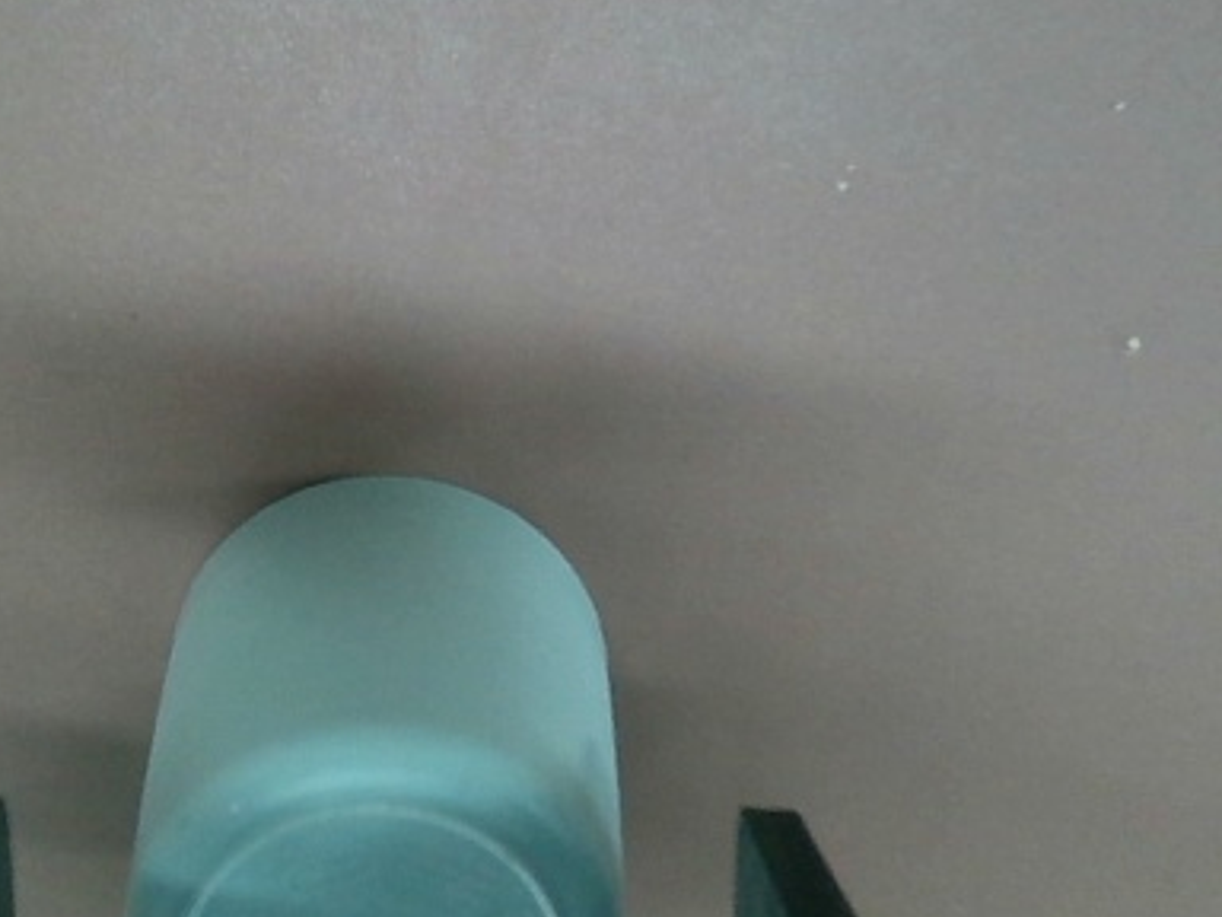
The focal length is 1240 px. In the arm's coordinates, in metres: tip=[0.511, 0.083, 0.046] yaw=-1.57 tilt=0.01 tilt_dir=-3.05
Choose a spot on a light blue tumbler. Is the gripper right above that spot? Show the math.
Light blue tumbler: pixel (377, 896)
Going straight down, the gripper lands at: (385, 838)
Gap right in the image ≈ 0.002 m
Gap up in the image ≈ 0.011 m (as if seen from straight overhead; perspective puts the point's pixel below the landing spot)
Image right, in the arm's axes = (cos(yaw), sin(yaw)) = (cos(-1.57), sin(-1.57)) = (0.001, -1.000)
Image up, in the arm's axes = (-sin(yaw), cos(yaw)) = (1.000, 0.001)
Move = gap right × image right + gap up × image up = 0.002 × (0.001, -1.000) + 0.011 × (1.000, 0.001) = (0.011, -0.002) m
Target = tip + move = (0.511, 0.083) + (0.011, -0.002) = (0.522, 0.081) m
Length of the move = √(0.011² + (-0.002)²) = 0.011 m
Lined up (within 0.02 m)? 0.011 < 0.02, so yes
